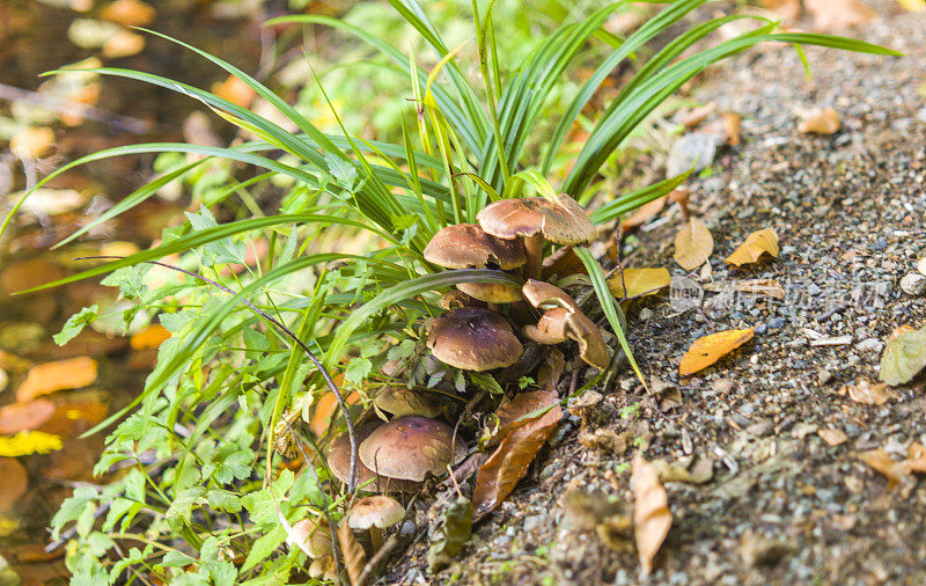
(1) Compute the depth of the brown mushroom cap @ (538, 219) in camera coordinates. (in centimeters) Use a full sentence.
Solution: From the lens, the brown mushroom cap @ (538, 219) is about 35.8 centimeters away.
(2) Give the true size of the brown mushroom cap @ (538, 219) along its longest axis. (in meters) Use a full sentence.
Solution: The longest visible dimension of the brown mushroom cap @ (538, 219) is 0.055 meters.
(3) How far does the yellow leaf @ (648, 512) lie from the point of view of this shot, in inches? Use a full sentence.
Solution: Measured from the camera, the yellow leaf @ (648, 512) is 12.5 inches away.
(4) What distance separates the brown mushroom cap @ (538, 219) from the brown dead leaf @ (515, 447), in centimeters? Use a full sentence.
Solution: The distance from the brown mushroom cap @ (538, 219) to the brown dead leaf @ (515, 447) is 11.0 centimeters.
